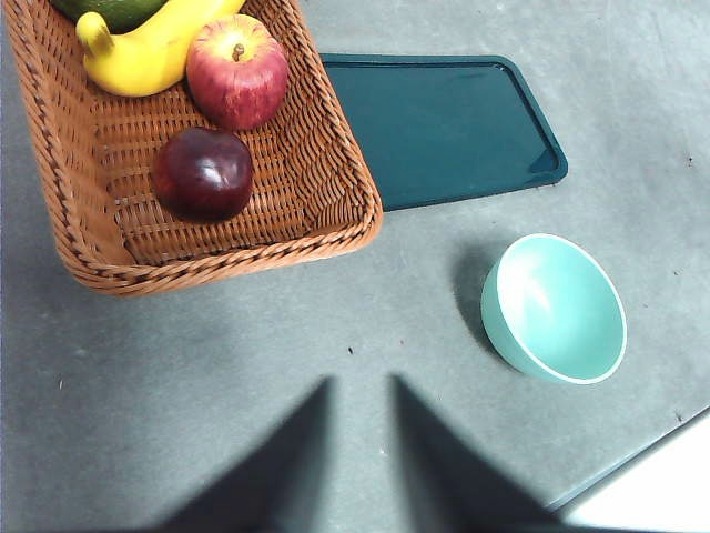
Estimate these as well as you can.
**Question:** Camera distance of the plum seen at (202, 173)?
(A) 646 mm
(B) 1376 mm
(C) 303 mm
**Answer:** (C)

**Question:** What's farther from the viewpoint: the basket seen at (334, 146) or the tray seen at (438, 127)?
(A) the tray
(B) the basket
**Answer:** (A)

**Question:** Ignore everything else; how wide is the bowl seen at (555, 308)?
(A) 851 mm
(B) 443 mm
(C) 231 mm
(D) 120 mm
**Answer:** (D)

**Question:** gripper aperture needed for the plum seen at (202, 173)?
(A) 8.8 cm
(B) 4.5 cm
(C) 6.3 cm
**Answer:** (C)

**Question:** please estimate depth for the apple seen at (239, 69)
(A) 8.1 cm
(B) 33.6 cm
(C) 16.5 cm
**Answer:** (B)

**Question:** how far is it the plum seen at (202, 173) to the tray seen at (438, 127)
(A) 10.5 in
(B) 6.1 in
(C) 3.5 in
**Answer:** (A)

